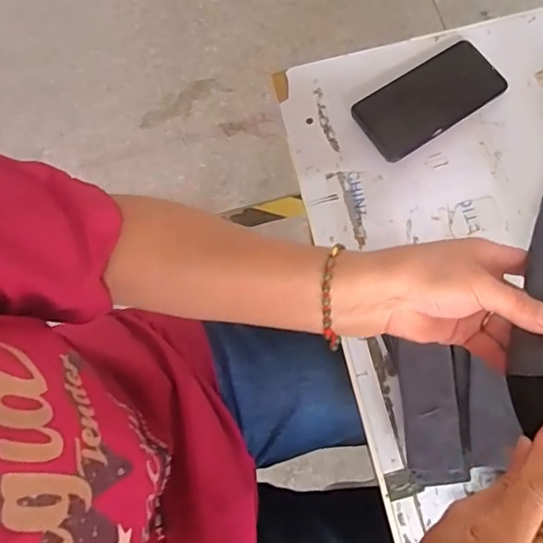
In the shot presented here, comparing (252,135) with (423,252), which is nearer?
(423,252)

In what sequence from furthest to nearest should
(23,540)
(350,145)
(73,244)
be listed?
1. (350,145)
2. (73,244)
3. (23,540)

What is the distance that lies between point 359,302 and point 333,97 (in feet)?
1.010

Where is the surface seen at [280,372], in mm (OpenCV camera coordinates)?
(13, 99, 553)

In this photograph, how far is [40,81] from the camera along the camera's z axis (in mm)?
1513

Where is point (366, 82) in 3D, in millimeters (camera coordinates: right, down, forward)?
(108, -213, 560)

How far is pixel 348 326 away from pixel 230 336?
0.719ft

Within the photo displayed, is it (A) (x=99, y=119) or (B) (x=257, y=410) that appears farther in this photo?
(A) (x=99, y=119)

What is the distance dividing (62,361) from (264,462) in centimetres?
34.1

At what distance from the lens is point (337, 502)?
0.603m

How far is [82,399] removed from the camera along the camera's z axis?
1.046 ft

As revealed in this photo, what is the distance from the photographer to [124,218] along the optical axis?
1.277ft

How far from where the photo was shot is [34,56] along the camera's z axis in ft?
5.226

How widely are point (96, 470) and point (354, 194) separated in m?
0.344

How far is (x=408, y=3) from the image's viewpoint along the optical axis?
1.498 m

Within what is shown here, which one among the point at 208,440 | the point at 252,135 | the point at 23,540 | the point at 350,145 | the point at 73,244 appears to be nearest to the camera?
the point at 23,540

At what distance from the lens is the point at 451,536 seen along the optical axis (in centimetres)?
29.0

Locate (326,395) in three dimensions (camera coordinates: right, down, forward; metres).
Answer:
(0.059, 0.122, 0.550)

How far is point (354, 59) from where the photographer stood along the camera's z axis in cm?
56.7

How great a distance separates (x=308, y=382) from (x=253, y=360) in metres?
0.060

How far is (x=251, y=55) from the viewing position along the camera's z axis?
1.437 meters

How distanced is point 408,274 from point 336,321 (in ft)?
0.192

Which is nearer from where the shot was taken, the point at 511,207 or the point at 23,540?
the point at 23,540
